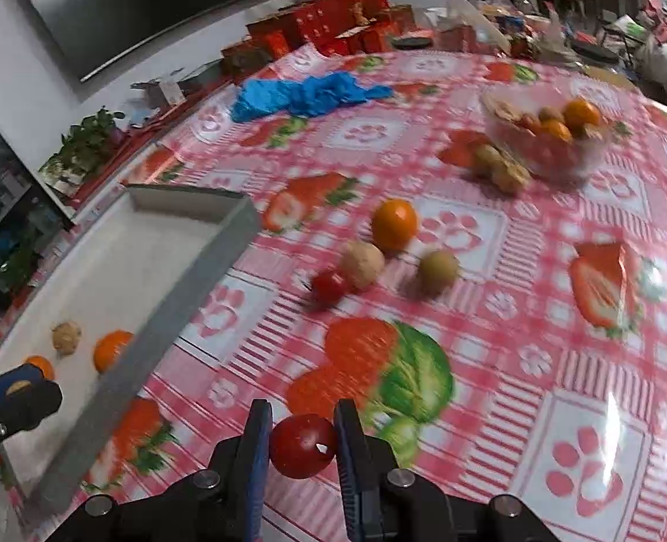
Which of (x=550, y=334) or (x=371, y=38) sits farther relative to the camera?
(x=371, y=38)

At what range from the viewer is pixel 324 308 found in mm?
226

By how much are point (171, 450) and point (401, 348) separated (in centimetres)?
15.3

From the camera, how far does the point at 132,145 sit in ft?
4.853

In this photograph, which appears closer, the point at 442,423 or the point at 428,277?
the point at 442,423

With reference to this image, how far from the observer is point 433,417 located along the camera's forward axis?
16.4 centimetres

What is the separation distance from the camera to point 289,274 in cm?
25.4

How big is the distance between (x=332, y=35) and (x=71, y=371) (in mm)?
2369

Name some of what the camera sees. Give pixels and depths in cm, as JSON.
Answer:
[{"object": "tray", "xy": [123, 267], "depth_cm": 31.5}, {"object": "red tomato", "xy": [302, 446], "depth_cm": 10.0}, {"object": "kiwi", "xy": [437, 271], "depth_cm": 20.4}, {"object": "walnut", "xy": [363, 264], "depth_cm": 21.7}]

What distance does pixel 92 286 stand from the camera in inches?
12.30

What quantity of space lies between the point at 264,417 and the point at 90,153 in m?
1.836

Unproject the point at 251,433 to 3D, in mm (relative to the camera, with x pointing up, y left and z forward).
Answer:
(-45, 22, 90)

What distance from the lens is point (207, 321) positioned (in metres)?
0.244

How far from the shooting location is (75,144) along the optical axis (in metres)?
1.322

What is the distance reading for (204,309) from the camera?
25.2 cm

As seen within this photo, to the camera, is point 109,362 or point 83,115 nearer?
point 109,362

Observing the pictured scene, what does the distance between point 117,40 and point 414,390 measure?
2062 millimetres

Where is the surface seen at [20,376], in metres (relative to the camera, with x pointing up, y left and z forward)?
(-0.053, 0.176, 0.137)
